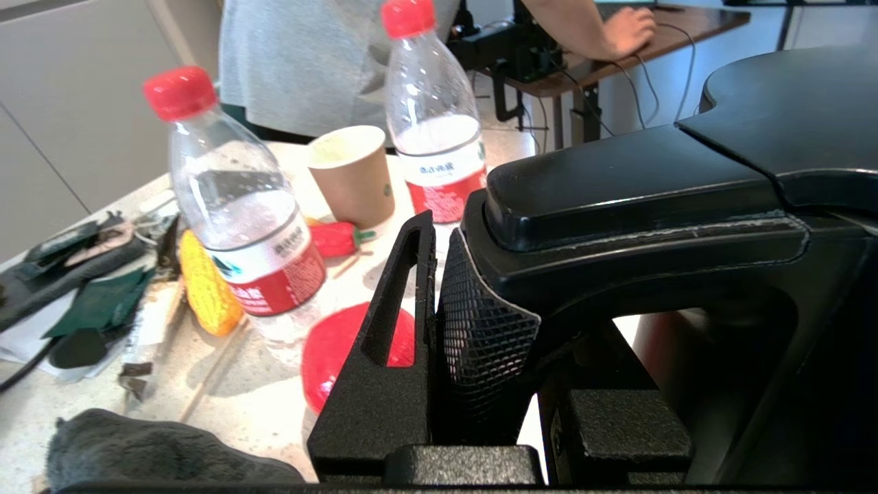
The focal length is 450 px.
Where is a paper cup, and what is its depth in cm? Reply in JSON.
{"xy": [350, 175], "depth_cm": 40.0}
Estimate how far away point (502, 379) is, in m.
0.080
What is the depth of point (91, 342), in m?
0.376
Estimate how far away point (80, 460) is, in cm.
25.5
